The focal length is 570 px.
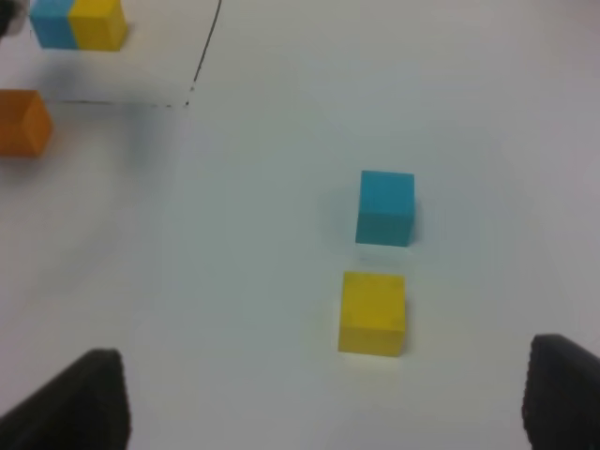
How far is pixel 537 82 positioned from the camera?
1.888 feet

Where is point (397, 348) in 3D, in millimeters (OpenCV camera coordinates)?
(63, 81, 378)

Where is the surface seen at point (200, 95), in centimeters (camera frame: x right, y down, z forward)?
(-10.0, -12.9, 56.4)

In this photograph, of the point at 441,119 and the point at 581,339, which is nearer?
the point at 581,339

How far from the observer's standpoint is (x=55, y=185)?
1.607ft

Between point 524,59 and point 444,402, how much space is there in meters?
0.39

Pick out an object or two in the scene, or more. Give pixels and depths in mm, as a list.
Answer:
- blue block (386, 207): 420 mm

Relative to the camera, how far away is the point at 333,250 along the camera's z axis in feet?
1.46

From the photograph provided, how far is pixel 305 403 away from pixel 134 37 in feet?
1.46

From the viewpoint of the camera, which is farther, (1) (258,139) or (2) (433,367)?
(1) (258,139)

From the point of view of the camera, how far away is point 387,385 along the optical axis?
378mm

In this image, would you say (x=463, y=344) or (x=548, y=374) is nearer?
(x=548, y=374)

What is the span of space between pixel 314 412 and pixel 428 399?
0.245 feet

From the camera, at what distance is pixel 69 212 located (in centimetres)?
47.1

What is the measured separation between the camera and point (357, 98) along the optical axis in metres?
0.56

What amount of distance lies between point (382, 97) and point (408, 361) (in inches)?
10.98

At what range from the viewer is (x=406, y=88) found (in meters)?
0.57

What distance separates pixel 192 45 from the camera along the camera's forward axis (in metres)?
0.61
